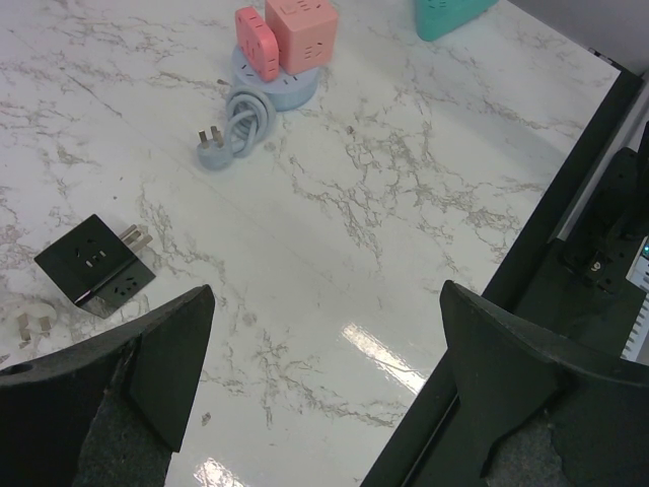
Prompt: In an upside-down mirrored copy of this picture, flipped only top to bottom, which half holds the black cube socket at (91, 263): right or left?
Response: left

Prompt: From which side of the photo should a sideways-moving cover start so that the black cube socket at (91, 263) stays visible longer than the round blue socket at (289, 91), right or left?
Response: right

